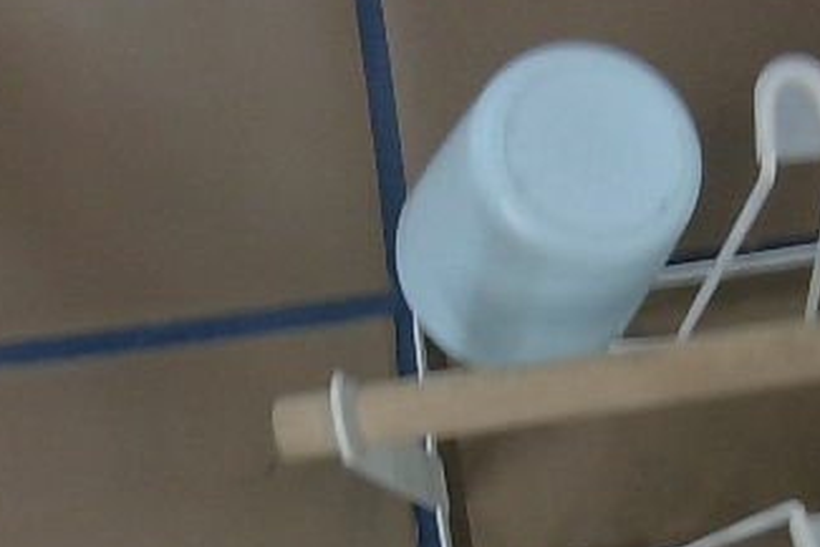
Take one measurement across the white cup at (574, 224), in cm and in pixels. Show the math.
True span ≈ 6.1 cm
Opposite edges: (443, 146), (655, 273)
Span in the image = √((655 - 443)² + (273 - 146)²) = 247 px
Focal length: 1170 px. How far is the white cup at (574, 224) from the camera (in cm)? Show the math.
Depth = focal length · true span / span in the image = 1170 · 6.1 / 247 = 28.9 cm
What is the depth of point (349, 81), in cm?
44.4
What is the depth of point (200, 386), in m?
0.433
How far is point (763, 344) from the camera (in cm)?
24.9
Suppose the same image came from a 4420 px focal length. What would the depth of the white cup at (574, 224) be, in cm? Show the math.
Depth = focal length · true span / span in the image = 4420 · 6.1 / 247 = 109.2 cm
